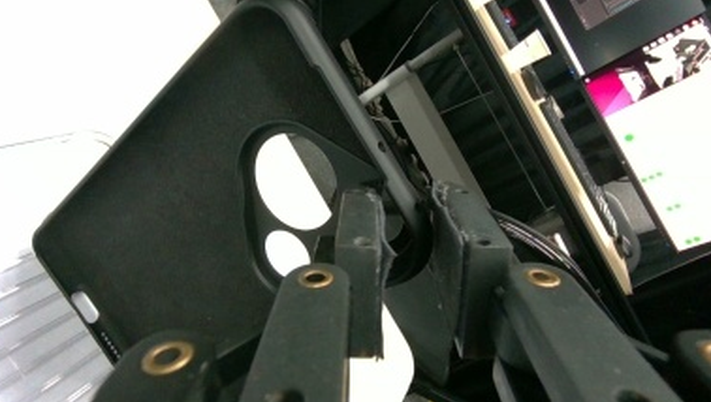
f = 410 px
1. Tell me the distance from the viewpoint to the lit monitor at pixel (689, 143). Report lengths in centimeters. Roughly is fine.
115 centimeters, roughly.
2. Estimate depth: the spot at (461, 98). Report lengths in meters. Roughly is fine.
I'd estimate 1.65 meters.
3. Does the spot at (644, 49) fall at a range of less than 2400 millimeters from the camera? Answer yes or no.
yes
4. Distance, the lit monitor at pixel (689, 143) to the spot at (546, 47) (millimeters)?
My estimate is 548 millimeters.
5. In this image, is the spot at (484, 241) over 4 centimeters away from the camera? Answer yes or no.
yes
